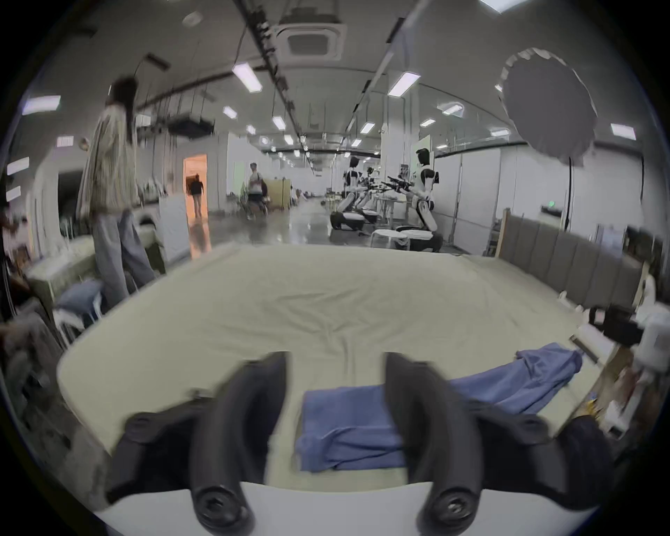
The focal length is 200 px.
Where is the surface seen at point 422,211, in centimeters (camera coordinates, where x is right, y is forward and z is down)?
(126.1, 263.1, -83.5)

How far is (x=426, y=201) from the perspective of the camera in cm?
254.3

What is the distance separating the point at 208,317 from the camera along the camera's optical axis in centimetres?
42.6

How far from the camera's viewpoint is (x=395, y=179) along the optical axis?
7.625 ft

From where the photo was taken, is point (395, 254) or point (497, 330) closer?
point (497, 330)

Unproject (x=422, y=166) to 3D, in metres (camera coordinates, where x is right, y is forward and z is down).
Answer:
(1.247, 2.432, -1.478)

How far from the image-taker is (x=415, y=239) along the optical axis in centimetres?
256.9

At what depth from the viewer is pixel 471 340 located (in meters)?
0.398

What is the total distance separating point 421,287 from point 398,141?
20.819ft

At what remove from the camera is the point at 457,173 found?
3.019 meters

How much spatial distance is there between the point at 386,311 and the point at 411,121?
6.935 m

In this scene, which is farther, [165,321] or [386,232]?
[386,232]

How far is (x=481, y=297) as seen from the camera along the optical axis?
60.6cm

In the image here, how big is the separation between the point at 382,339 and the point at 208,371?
0.360 m

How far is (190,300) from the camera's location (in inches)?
19.07

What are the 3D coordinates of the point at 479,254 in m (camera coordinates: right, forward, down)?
(2.320, 2.650, -0.239)

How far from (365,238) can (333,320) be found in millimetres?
3220

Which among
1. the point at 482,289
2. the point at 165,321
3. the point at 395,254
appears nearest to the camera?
the point at 165,321

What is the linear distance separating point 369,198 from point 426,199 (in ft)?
9.262

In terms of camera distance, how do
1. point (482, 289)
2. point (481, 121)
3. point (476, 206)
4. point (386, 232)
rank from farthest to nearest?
point (481, 121) > point (476, 206) > point (386, 232) > point (482, 289)

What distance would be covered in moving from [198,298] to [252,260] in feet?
1.161

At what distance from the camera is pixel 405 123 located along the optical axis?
4.955 meters

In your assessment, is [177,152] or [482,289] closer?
[482,289]
